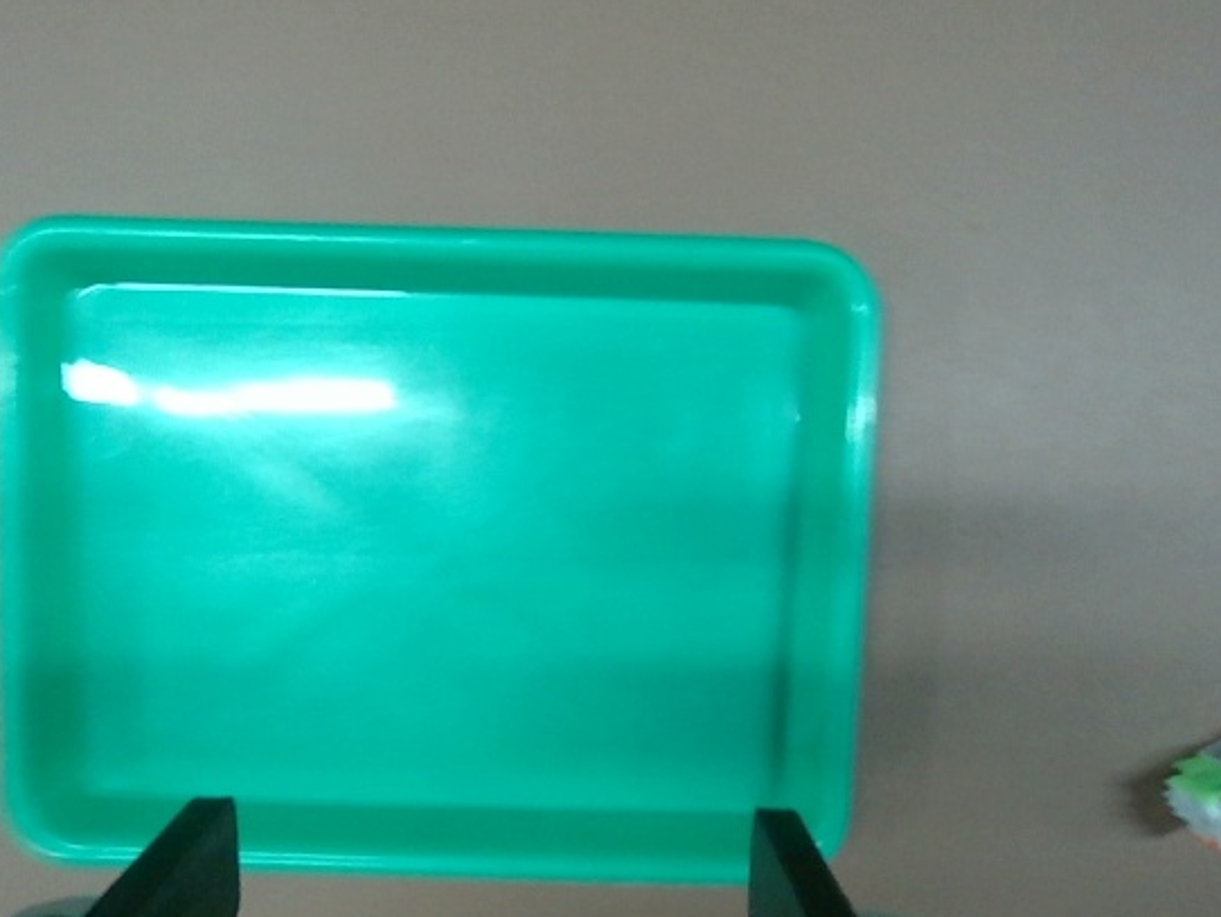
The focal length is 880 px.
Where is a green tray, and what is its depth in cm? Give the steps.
Position in the image: (444, 546)
Opposite edges: (415, 874), (435, 230)
Size in pixels = √((435 − 415)² + (874 − 230)²) = 644 px
True size ≈ 25.2 cm
Depth = focal length × true size ÷ size in pixels = 880 × 25.2 ÷ 644 = 34.4 cm
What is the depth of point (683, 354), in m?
0.355
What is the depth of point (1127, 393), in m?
0.361
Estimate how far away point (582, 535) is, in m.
0.361
